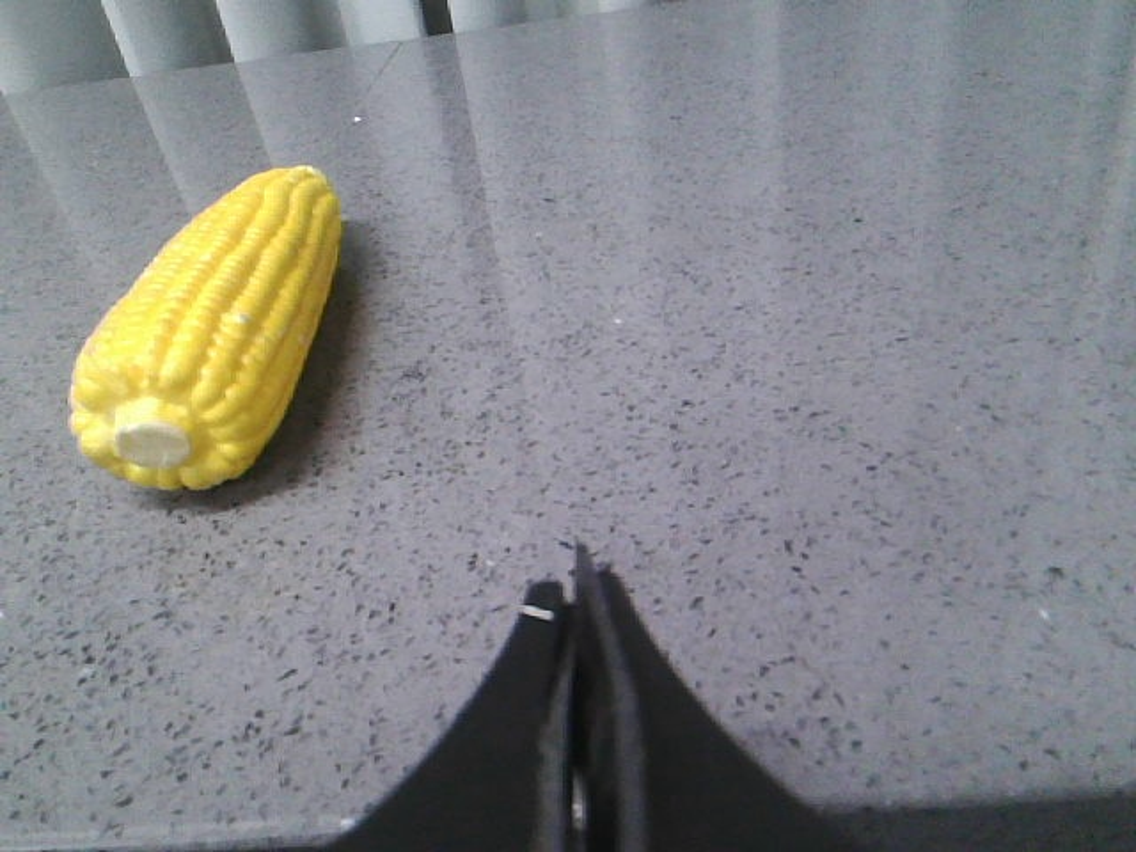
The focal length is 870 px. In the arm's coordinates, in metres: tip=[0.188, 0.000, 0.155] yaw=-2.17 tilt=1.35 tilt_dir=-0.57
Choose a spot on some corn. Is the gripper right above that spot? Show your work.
Corn: at (187, 371)
Where the gripper would land: (631, 842)
Error right in the image ≈ -0.093 m
Error up in the image ≈ 0.100 m
Image right, in the arm's axes = (cos(yaw), sin(yaw)) = (cos(-2.17), sin(-2.17)) = (-0.564, -0.826)
Image up, in the arm's axes = (-sin(yaw), cos(yaw)) = (0.826, -0.564)
Move = error right × image right + error up × image up = -0.093 × (-0.564, -0.826) + 0.100 × (0.826, -0.564) = (0.135, 0.020) m
Target = tip + move = (0.188, 0.000) + (0.135, 0.020) = (0.323, 0.020) m
Distance to move = √(0.135² + 0.020²) = 0.136 m
Lined up (within 0.02 m)? 0.136 ≥ 0.02, so no
